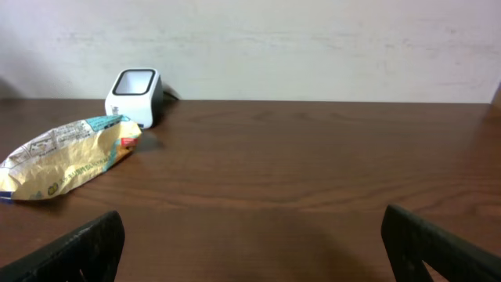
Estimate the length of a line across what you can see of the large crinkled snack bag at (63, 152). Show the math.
True size ~ 8.3 cm
Edges: (51, 129), (81, 184)
Apparent size = sqrt((81 - 51)**2 + (184 - 129)**2) = 63 px
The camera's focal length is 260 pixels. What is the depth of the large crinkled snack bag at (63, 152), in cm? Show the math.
Depth = focal length * true size / apparent size = 260 * 8.3 / 63 = 34.3 cm
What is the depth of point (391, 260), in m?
0.09
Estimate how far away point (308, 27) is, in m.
0.52
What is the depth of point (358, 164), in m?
0.39
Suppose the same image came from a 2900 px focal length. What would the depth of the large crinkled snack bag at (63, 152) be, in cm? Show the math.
Depth = focal length * true size / apparent size = 2900 * 8.3 / 63 = 382.1 cm
